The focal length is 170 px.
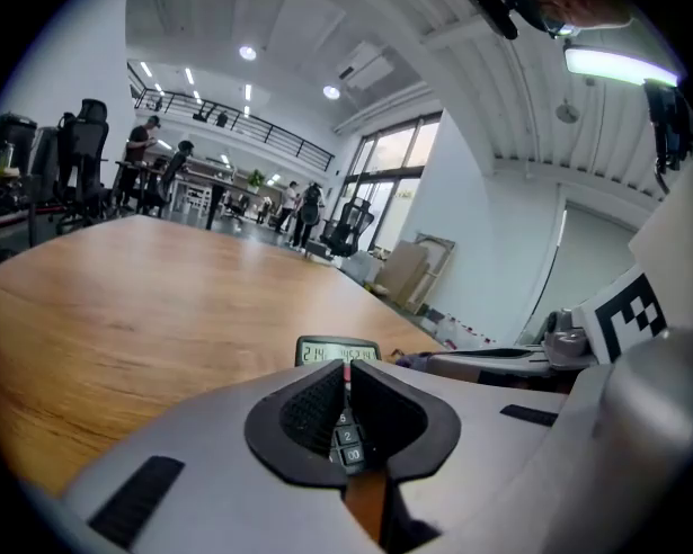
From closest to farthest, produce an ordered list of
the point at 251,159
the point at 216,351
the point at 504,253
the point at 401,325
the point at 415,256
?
the point at 216,351, the point at 401,325, the point at 504,253, the point at 415,256, the point at 251,159

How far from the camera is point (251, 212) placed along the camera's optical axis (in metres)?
5.68

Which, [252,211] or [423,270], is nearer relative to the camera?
[423,270]

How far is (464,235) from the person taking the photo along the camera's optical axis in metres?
2.18

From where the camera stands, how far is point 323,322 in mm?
338

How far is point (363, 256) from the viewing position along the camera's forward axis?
9.594 feet

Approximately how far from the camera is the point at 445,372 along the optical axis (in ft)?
0.39

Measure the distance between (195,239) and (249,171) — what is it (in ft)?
23.07

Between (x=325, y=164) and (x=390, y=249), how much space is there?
4731 millimetres

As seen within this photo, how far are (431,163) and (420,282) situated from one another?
230.5 centimetres

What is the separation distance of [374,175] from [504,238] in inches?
145.19

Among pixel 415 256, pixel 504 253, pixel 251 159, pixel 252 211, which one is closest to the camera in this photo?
pixel 504 253

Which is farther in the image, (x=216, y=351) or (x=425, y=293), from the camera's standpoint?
(x=425, y=293)

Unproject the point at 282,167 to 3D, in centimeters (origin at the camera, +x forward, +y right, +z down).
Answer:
(524.3, -228.1, -391.0)

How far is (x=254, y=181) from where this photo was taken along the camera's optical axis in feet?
4.31

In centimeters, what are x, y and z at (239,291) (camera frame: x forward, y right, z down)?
(31.6, -21.9, 2.9)

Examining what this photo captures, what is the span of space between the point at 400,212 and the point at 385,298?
2.18 meters

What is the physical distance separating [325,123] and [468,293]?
7.23 metres

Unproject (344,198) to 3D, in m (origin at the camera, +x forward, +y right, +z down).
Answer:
(5.397, -0.075, -2.619)

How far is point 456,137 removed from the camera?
2.29 meters

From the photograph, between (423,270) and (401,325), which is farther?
(423,270)

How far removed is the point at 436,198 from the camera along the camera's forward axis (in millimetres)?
2587

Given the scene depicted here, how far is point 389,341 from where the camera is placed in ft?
1.18
